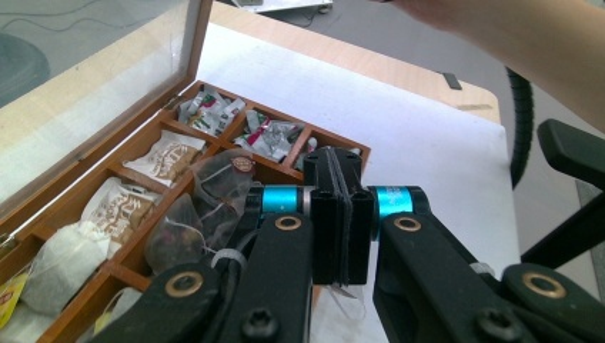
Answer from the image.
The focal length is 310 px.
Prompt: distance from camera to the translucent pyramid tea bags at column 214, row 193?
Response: About 24 centimeters

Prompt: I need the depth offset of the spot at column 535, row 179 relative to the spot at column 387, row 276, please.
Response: About 130 centimeters

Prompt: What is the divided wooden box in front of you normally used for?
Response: It is normally used for storing and presenting small items in separate compartments.

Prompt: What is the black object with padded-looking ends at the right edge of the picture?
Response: It looks like the armrest of a chair.

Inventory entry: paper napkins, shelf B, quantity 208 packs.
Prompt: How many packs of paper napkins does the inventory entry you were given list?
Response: 208 packs

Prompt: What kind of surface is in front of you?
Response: It is a light wood tabletop partly covered by a white sheet.

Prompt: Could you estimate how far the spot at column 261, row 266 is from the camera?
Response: About 6 centimeters

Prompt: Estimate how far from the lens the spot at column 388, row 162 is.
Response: About 37 centimeters

